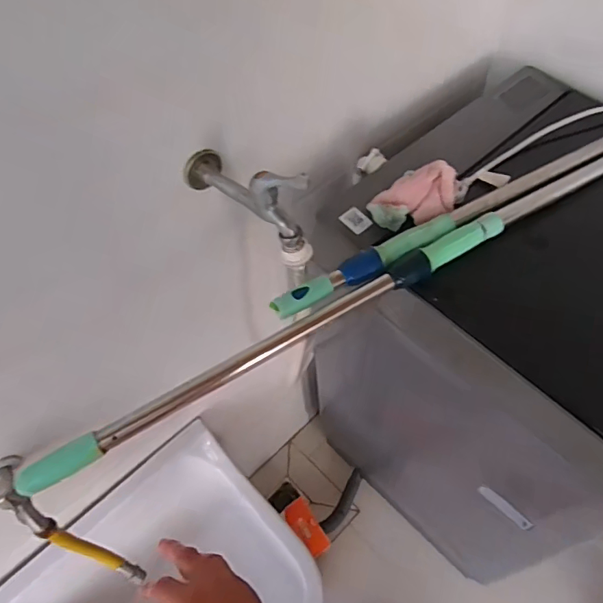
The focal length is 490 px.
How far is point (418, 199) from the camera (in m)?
0.62
